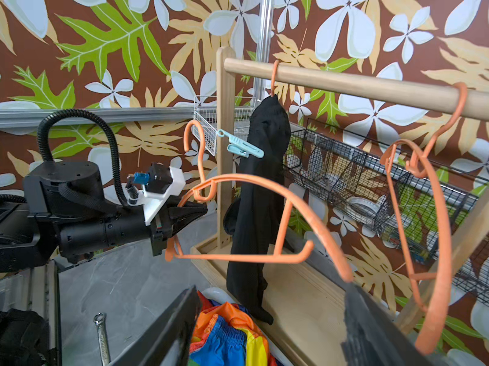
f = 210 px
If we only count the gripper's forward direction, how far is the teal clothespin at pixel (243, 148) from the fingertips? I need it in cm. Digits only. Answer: 24.8
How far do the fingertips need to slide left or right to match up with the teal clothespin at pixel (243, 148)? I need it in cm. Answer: left 4.4
